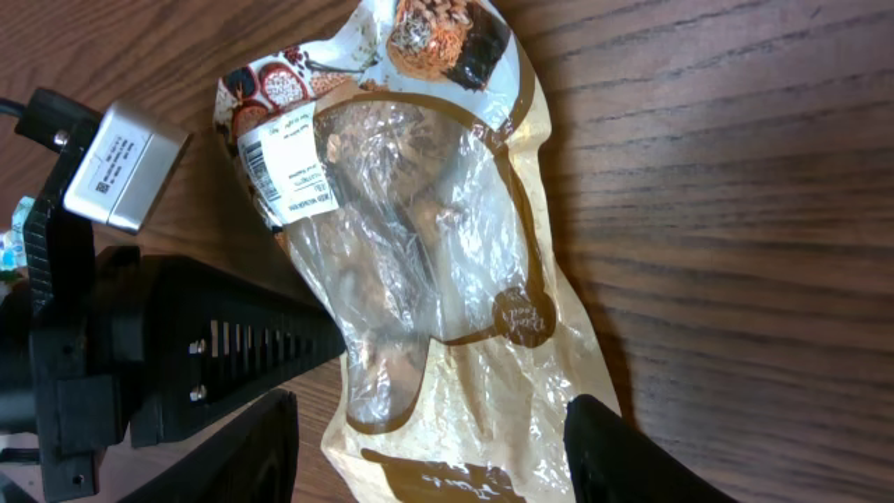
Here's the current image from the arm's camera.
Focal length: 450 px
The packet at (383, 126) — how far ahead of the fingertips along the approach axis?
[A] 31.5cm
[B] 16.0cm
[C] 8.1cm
C
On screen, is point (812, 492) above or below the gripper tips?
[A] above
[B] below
B
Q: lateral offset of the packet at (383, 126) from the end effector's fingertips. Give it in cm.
left: 2.0cm
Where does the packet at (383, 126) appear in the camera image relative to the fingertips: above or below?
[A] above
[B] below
A
